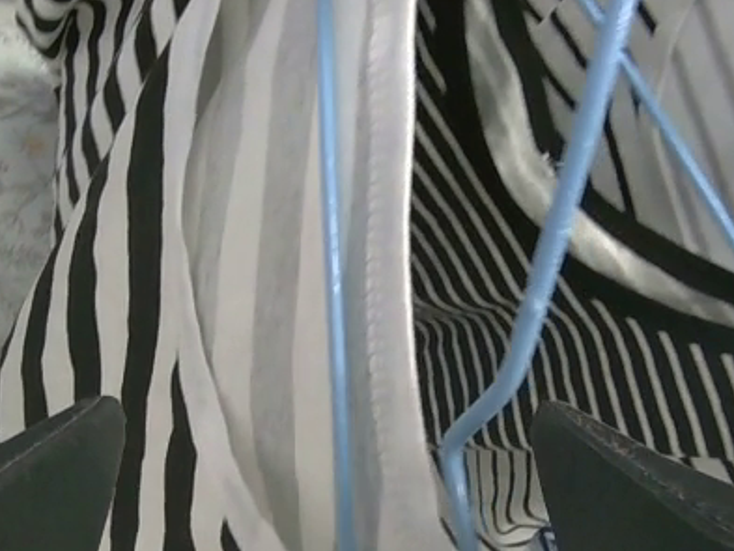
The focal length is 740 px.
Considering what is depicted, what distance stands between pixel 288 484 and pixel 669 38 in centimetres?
26.4

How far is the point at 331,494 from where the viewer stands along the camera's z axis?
0.173 metres

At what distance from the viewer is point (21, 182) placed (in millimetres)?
470

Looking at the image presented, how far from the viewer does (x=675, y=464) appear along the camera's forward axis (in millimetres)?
107

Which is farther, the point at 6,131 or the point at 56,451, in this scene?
the point at 6,131

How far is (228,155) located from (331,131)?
0.048 m

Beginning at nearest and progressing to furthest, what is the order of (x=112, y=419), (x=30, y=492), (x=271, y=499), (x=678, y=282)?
(x=30, y=492)
(x=112, y=419)
(x=271, y=499)
(x=678, y=282)

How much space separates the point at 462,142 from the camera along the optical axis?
0.922 feet

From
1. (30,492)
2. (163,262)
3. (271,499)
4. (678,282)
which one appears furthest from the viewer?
(678,282)

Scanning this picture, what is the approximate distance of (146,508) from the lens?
239 mm

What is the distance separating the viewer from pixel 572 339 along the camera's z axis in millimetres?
296

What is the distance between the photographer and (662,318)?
0.264 metres

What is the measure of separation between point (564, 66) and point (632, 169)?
0.065 meters

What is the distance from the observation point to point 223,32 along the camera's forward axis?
8.60 inches

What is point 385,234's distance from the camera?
0.549ft

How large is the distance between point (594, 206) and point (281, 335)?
0.475ft

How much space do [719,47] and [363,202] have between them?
8.76 inches

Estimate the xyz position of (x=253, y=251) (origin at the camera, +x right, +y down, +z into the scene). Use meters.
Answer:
(-0.032, -0.007, 0.205)

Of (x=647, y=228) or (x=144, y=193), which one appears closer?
(x=144, y=193)

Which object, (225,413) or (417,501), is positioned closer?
(417,501)

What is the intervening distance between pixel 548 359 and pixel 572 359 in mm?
12

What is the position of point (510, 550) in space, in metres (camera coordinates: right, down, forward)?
(0.094, 0.179, 0.470)

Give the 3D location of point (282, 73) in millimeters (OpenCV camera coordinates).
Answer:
(-23, -53, 198)
